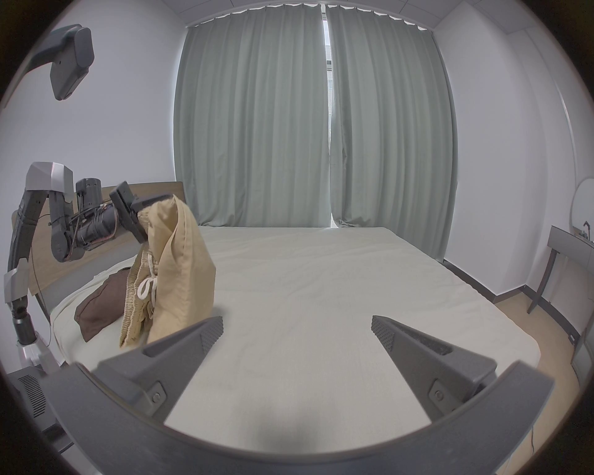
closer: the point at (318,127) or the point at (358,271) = the point at (358,271)
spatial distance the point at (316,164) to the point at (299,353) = 133.4cm
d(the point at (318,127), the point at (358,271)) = 120.4cm
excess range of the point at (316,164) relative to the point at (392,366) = 103.3cm
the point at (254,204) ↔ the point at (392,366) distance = 146.4cm
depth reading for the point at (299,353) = 33.3cm
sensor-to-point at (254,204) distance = 145.5cm
